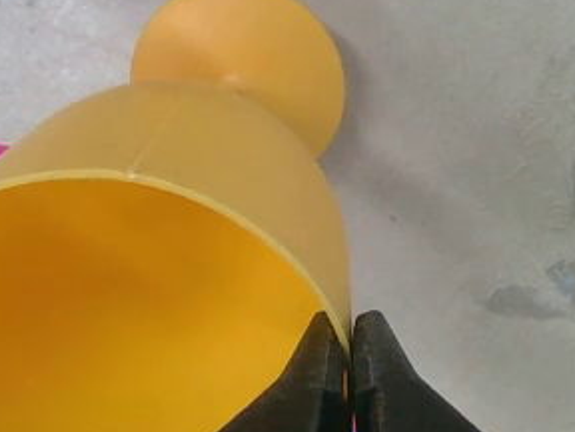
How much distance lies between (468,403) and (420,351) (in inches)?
1.23

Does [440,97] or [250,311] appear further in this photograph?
[440,97]

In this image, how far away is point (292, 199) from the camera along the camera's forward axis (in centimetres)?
13.9

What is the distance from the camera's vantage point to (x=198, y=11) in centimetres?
25.4

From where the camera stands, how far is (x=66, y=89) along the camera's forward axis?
31.4 cm

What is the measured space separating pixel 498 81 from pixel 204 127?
0.201 m

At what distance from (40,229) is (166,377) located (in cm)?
4.3

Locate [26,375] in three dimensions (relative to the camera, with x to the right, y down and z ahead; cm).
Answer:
(-5.4, 3.3, 16.7)

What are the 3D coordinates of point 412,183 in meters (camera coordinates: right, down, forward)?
(0.051, -0.013, 0.316)

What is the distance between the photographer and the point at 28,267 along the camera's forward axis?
0.174 m

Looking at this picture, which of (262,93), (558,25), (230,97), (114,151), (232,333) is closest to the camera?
(114,151)

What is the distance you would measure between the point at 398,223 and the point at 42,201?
0.575 ft

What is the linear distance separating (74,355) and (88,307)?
0.012 metres

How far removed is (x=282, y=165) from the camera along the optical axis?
0.147 metres

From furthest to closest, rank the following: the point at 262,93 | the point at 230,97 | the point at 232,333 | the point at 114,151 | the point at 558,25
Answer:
the point at 558,25, the point at 262,93, the point at 232,333, the point at 230,97, the point at 114,151

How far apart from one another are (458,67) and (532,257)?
84mm

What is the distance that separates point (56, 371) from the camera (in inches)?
6.80

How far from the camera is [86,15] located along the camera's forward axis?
1.019 ft

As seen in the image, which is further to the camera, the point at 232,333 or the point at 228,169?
the point at 232,333

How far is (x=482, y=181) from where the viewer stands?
1.036ft

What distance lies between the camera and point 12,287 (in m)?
0.170

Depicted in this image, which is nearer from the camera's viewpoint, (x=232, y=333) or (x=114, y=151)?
(x=114, y=151)

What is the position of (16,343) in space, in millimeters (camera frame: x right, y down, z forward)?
(-56, 27, 168)
